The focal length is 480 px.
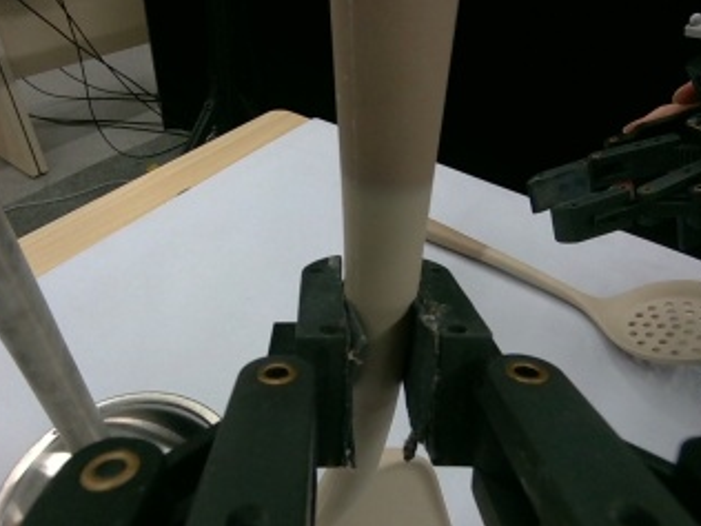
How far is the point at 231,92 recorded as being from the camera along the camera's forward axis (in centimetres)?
152.2

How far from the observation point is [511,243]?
19.62 inches

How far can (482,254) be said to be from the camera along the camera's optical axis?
0.462 m

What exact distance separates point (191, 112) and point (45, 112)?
2.682 feet

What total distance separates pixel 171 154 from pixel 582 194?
1.751 m

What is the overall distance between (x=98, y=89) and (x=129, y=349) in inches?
82.81

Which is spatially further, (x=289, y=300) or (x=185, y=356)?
(x=289, y=300)

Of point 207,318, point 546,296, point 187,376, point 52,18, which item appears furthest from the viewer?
point 52,18

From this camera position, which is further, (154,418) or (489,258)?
(489,258)

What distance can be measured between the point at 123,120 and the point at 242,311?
1.906m

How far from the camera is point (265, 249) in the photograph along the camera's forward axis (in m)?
0.461

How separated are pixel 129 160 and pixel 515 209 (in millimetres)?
1616

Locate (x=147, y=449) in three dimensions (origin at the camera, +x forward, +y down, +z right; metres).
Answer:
(0.059, 0.023, -0.025)

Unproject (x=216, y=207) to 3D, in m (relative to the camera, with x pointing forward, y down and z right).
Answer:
(0.504, -0.059, -0.142)

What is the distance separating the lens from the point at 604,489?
0.051 m

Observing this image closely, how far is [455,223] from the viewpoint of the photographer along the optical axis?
516 millimetres

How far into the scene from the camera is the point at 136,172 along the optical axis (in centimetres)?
170.8

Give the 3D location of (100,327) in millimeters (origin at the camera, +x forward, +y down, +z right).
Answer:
(374, 51, -199)

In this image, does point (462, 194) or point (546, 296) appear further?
point (462, 194)

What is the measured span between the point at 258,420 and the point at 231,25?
156.2cm

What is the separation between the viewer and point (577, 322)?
0.423 meters

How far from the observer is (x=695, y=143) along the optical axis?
280 mm

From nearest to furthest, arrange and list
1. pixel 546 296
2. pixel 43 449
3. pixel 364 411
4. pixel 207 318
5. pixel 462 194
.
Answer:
pixel 364 411 < pixel 43 449 < pixel 207 318 < pixel 546 296 < pixel 462 194
